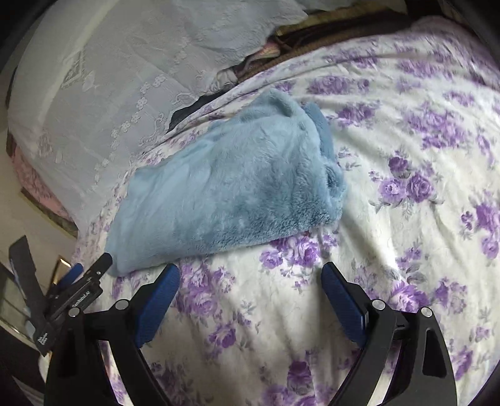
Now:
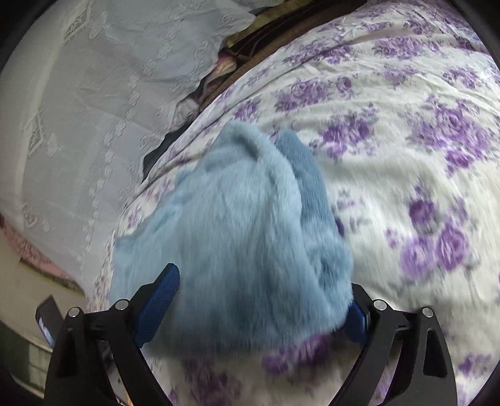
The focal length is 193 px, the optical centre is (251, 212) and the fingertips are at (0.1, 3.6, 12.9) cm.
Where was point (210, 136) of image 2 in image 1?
[246, 101]
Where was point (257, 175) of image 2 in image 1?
[291, 123]
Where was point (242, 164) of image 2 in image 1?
[278, 116]
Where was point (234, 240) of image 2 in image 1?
[270, 151]
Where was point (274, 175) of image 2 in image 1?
[304, 125]
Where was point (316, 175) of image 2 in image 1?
[328, 134]
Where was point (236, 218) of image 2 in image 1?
[273, 140]
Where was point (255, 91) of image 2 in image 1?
[293, 74]
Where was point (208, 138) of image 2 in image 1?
[244, 103]
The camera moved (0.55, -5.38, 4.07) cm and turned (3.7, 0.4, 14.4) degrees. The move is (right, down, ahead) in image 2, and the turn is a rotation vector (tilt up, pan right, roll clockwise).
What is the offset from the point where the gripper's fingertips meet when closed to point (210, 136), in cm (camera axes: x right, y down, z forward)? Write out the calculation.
Match in image 1: (246, 101)
Lens distortion: too large to triangulate
Depth ≈ 29.1 cm
Right of the camera ≈ -6.7 cm
Down from the camera ≈ -12.4 cm
From the fingertips = (right, down, depth) - fingertips = (-6.7, -12.4, 29.1) - (0.1, 3.6, 12.9) = (-6.8, -16.0, 16.2) cm
Would the fingertips close on that exact spot? no
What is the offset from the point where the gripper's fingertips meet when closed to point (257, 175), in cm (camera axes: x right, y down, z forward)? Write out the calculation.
Match in image 1: (291, 123)
Lens distortion: too large to triangulate
Depth ≈ 12.6 cm
Right of the camera = (x - centre x) * depth / focal length = (257 - 251) * 12.6 / 193 = 0.4 cm
Down from the camera = (y - centre y) * depth / focal length = (175 - 212) * 12.6 / 193 = -2.4 cm
From the fingertips = (right, down, depth) - fingertips = (0.4, -2.4, 12.6) - (0.1, 3.6, 12.9) = (0.3, -6.0, -0.3) cm
Would the fingertips close on that exact spot? no
